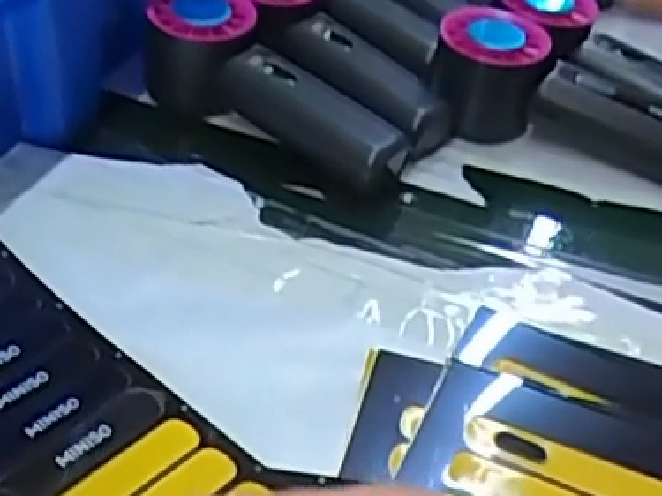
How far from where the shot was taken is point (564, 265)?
466 mm

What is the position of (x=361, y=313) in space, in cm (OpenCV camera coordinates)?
(1.3, 2.8, 43.5)

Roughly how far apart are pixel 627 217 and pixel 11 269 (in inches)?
11.81

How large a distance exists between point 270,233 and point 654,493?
19.8 centimetres

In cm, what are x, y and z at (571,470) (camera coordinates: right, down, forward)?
(8.7, 8.1, 36.9)

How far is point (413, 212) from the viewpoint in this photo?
0.48 m

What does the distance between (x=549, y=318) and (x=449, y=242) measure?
6.1cm

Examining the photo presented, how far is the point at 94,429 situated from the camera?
36.6 cm

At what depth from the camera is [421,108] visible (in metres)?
0.51

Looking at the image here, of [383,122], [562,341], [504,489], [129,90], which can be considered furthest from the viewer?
[129,90]

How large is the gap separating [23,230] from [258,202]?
0.11 m

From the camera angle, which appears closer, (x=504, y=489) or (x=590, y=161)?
(x=504, y=489)

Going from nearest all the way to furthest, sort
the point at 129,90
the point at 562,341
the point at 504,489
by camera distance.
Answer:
the point at 504,489 → the point at 562,341 → the point at 129,90

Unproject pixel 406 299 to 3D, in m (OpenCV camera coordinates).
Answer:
(0.033, 0.022, 0.439)

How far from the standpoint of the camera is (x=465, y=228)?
0.48 m

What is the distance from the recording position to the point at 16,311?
0.40 m

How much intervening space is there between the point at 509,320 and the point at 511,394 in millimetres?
48

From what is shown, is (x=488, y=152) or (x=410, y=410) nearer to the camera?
(x=410, y=410)

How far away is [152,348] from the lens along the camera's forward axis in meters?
0.41

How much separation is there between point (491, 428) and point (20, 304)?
0.19 m

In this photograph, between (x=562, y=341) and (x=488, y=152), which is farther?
(x=488, y=152)

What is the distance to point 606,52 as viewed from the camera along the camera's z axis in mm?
549

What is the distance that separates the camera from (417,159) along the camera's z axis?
512 millimetres
